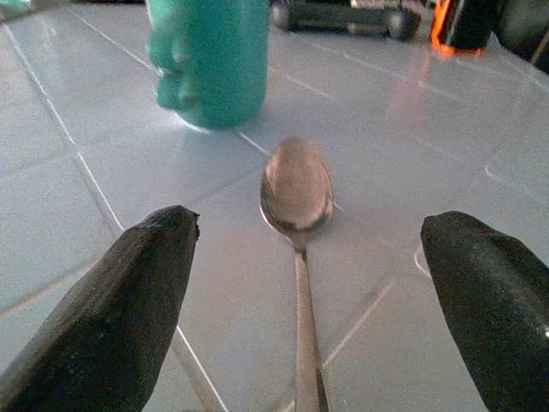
| pixel x=173, y=252 or pixel x=250, y=178 farther away | Pixel x=250, y=178. |
| pixel x=166, y=47 or pixel x=343, y=271 farther away | Pixel x=166, y=47. |
| pixel x=67, y=108 or pixel x=135, y=266 farther away | Pixel x=67, y=108. |
